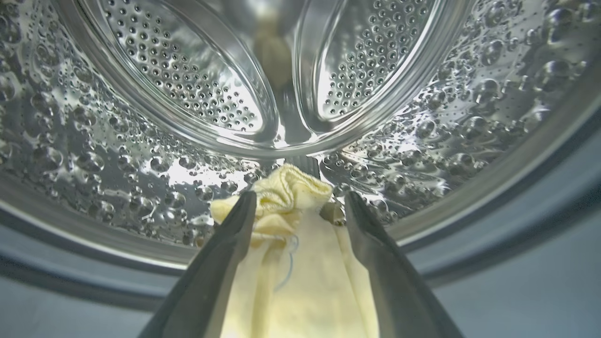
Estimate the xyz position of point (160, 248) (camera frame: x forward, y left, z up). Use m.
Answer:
(0.176, 0.108, -0.066)

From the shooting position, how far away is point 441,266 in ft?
0.421

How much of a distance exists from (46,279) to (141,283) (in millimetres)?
51

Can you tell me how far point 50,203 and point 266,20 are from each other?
0.951 ft

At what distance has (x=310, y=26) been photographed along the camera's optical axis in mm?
307

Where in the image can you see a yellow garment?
(300, 281)

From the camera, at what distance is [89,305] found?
12.7 cm

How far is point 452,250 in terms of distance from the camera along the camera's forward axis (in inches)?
5.01

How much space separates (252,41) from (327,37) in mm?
104

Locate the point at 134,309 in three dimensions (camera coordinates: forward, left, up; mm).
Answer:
(141, 105, -93)

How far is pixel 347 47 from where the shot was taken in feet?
1.059

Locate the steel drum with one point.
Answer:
(188, 85)

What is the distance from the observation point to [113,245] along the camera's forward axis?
0.159 m

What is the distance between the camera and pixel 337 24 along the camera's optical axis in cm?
31.3

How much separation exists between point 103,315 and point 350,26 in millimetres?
386

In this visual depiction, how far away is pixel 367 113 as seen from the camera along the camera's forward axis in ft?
1.245
